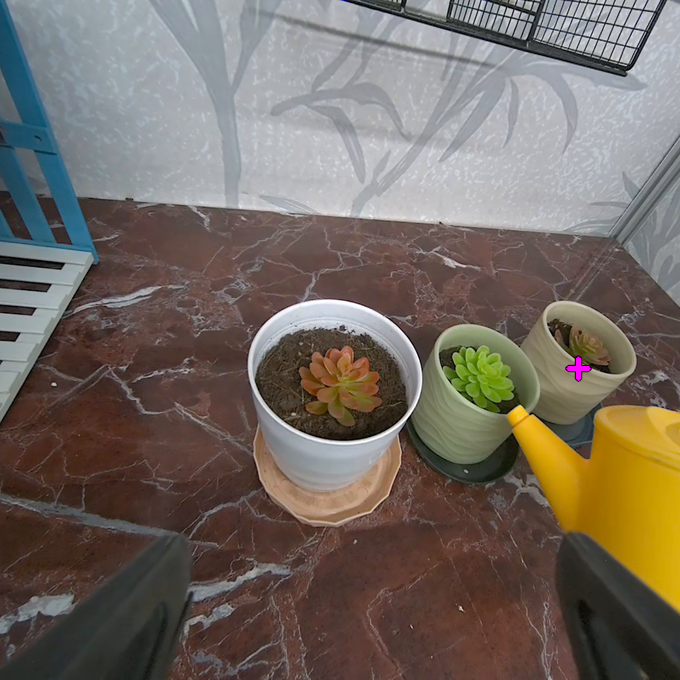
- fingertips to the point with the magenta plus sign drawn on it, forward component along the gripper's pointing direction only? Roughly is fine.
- Around 26 cm to go.
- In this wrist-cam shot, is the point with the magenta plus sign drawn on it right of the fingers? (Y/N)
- Y
